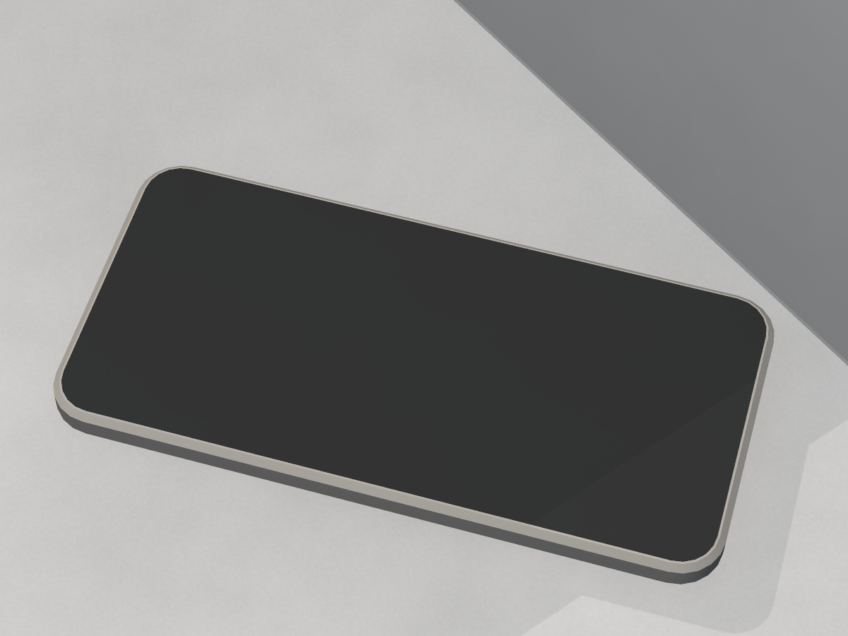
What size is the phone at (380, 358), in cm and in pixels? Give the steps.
True size: about 15.1 cm
Edge pixels: (94, 287), (746, 450)
Size in the image = sqrt((746 - 94)^2 + (450 - 287)^2) = 672 px
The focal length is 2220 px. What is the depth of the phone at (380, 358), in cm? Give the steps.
Depth = focal length * true size / size in the image = 2220 * 15.1 / 672 = 49.9 cm
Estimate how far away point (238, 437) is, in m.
0.48
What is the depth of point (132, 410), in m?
0.49
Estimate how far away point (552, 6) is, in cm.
107.1
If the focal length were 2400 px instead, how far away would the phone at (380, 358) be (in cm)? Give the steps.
Depth = focal length * true size / size in the image = 2400 * 15.1 / 672 = 53.9 cm
